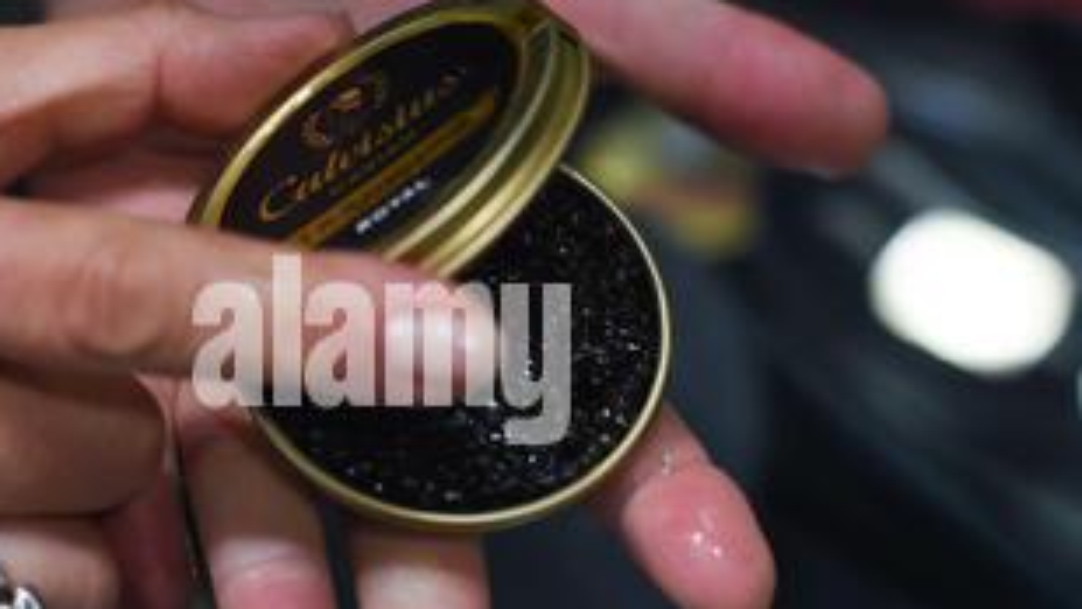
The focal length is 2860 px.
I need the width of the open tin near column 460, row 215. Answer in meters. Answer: Roughly 0.070 meters.
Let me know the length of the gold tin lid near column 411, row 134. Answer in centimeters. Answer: Roughly 6.9 centimeters.
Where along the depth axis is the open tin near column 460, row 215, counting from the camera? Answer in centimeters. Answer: Roughly 44.1 centimeters.
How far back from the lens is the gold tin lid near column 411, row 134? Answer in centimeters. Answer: Roughly 47.0 centimeters.
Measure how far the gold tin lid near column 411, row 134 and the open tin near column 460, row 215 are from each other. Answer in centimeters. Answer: Roughly 3.4 centimeters.
